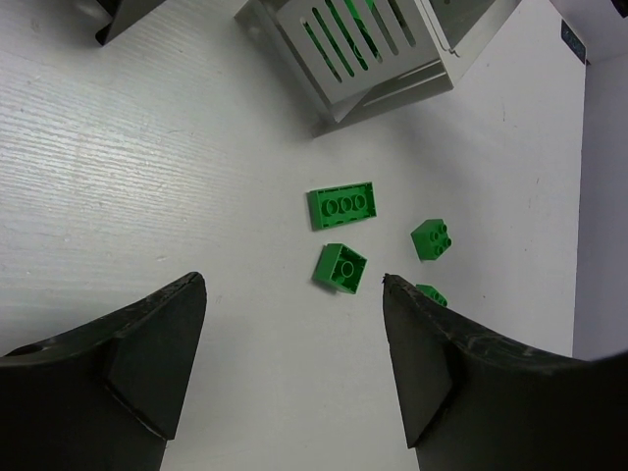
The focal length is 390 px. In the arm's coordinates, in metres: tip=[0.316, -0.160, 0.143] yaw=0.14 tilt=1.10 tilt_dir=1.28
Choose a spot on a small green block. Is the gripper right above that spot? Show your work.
Small green block: at (340, 265)
Going straight down, the gripper lands at: (174, 274)
Error right in the picture ≈ 0.125 m
Error up in the picture ≈ 0.006 m
Picture right, in the arm's axes = (cos(yaw), sin(yaw)) = (cos(0.14), sin(0.14)) = (0.990, 0.140)
Picture up, in the arm's axes = (-sin(yaw), cos(yaw)) = (-0.140, 0.990)
Move = error right · picture right + error up · picture up = 0.125 · (0.990, 0.140) + 0.006 · (-0.140, 0.990) = (0.123, 0.023) m
Goal = tip + move = (0.316, -0.160) + (0.123, 0.023) = (0.439, -0.137) m
Length of the move = √(0.123² + 0.023²) = 0.125 m
Lined up (within 0.02 m)? 0.125 ≥ 0.02, so no
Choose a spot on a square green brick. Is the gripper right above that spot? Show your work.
Square green brick: at (430, 237)
Going straight down, the gripper lands at: (174, 274)
Error right in the picture ≈ 0.244 m
Error up in the picture ≈ 0.031 m
Picture right, in the arm's axes = (cos(yaw), sin(yaw)) = (cos(0.14), sin(0.14)) = (0.990, 0.140)
Picture up, in the arm's axes = (-sin(yaw), cos(yaw)) = (-0.140, 0.990)
Move = error right · picture right + error up · picture up = 0.244 · (0.990, 0.140) + 0.031 · (-0.140, 0.990) = (0.237, 0.065) m
Goal = tip + move = (0.316, -0.160) + (0.237, 0.065) = (0.553, -0.095) m
Length of the move = √(0.237² + 0.065²) = 0.246 m
Lined up (within 0.02 m)? 0.246 ≥ 0.02, so no
